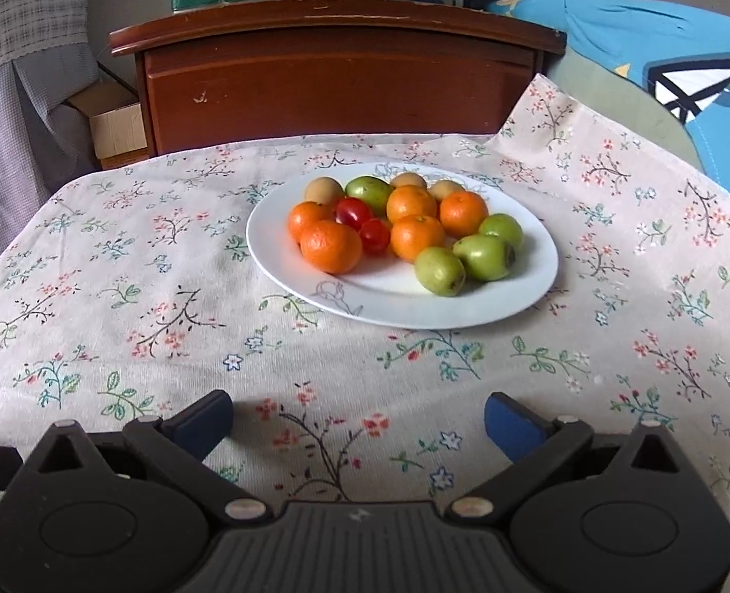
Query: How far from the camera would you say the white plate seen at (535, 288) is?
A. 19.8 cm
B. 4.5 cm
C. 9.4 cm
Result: A
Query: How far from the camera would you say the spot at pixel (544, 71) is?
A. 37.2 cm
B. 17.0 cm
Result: A
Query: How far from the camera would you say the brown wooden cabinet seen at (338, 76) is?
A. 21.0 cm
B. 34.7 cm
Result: B
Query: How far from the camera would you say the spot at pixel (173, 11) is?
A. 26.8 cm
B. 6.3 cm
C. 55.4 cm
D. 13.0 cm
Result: A
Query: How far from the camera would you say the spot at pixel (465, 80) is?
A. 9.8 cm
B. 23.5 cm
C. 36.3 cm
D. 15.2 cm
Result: C
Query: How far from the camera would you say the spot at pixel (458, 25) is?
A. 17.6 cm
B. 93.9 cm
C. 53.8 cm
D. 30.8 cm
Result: D
